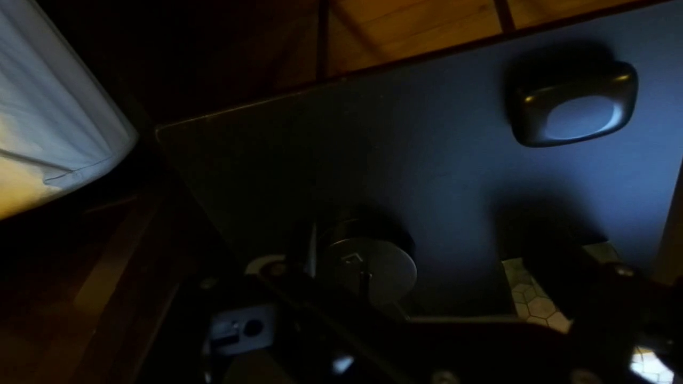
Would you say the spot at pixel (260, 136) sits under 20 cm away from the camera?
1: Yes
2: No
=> 2
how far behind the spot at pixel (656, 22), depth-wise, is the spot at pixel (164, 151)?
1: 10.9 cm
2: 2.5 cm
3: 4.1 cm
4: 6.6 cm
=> 1
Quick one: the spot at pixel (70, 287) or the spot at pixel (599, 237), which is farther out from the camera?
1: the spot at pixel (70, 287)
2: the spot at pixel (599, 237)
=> 1
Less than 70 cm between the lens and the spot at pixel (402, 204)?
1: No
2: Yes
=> 2
